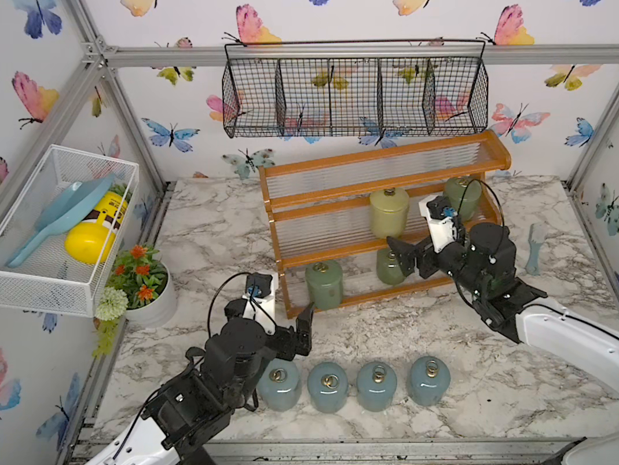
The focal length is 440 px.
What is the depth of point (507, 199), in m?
1.21
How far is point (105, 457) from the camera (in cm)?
48.4
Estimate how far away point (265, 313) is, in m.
0.61
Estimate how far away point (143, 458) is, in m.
0.49
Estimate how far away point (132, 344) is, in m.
0.94
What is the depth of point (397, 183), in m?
0.84
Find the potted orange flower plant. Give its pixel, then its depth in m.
(140, 287), 0.868 m
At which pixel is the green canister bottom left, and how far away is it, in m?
(325, 278), 0.922 m
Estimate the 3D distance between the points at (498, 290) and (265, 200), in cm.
42.3
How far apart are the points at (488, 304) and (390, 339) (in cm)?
33.8
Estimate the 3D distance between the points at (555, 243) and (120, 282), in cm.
101.2
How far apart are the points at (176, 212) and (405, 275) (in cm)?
70.7
